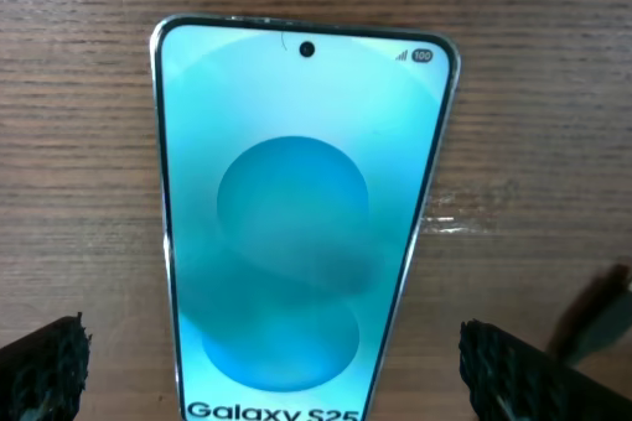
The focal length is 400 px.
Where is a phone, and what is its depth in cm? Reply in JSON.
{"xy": [301, 104], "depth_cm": 9.6}
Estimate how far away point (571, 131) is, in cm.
10.8
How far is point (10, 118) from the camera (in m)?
0.10
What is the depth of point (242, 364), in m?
0.14
